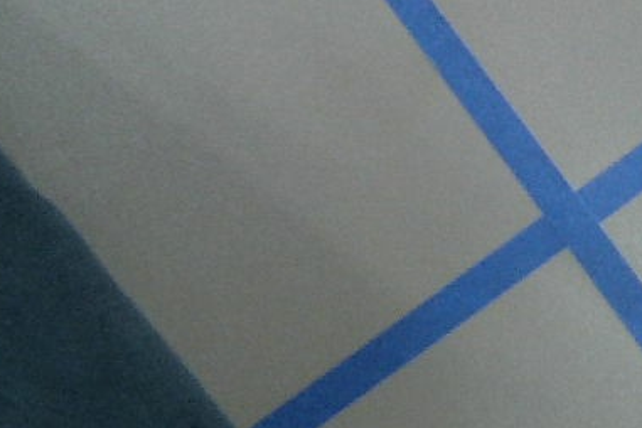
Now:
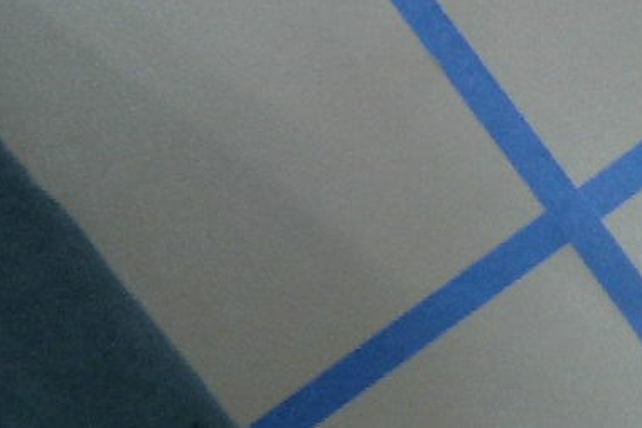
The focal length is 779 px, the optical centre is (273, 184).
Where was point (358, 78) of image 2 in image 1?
[353, 80]
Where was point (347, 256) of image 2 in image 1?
[343, 261]
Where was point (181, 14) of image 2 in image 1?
[174, 15]
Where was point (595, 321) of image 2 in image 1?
[594, 326]
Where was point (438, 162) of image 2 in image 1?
[435, 165]
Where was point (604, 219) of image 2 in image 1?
[602, 223]
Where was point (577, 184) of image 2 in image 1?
[574, 188]
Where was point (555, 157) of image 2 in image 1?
[553, 160]
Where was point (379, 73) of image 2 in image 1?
[375, 75]
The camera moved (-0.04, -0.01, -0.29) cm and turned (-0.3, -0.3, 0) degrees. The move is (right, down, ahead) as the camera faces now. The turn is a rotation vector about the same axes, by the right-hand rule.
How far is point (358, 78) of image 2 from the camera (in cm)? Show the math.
Match in image 1: (353, 80)
Lens distortion: small
Corrected for the turn = (353, 80) rotated by (0.3, 0.3, 0) degrees = (357, 76)
Disparity in y = 76 − 78 = -2 px, too small to triangulate
Depth ≈ 20.9 cm
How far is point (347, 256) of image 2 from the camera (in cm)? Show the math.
Match in image 1: (343, 261)
Lens distortion: small
Corrected for the turn = (343, 261) rotated by (0.3, 0.3, 0) degrees = (347, 257)
Disparity in y = 257 − 256 = 1 px, too small to triangulate
Depth ≈ 20.5 cm
